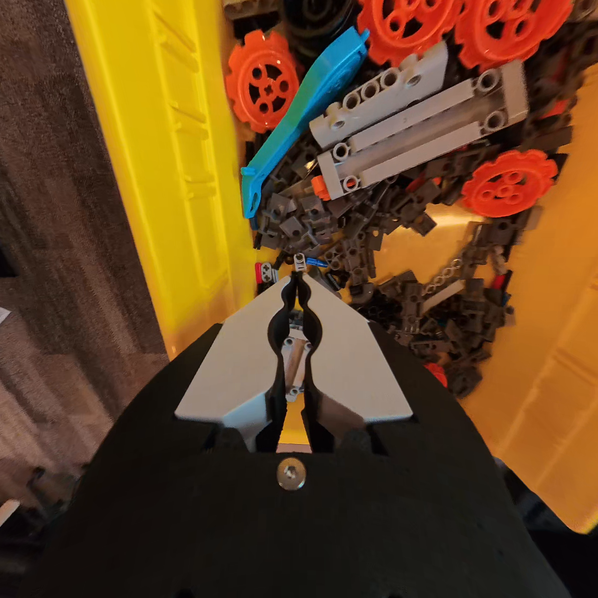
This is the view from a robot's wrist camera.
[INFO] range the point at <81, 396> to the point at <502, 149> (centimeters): 182.5
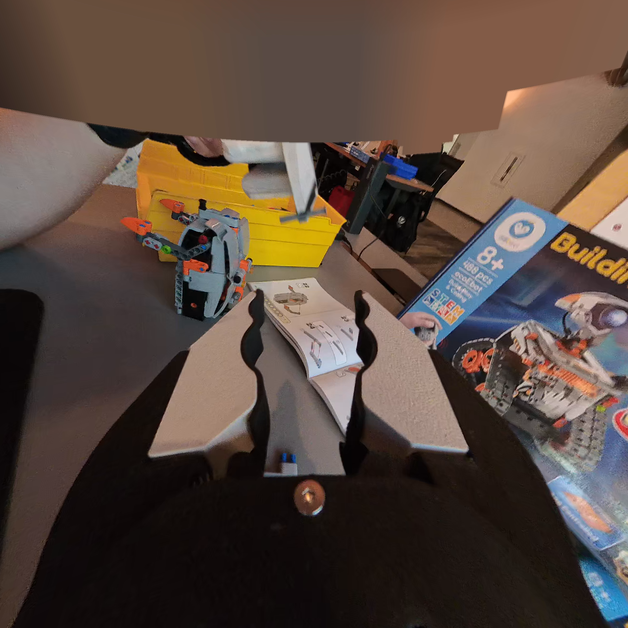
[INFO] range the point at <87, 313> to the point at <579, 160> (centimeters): 716.8
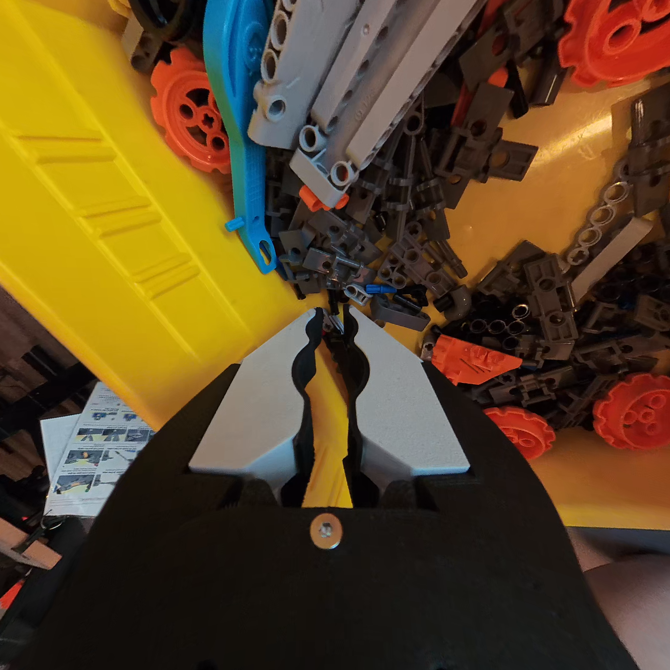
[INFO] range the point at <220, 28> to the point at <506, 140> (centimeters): 10.1
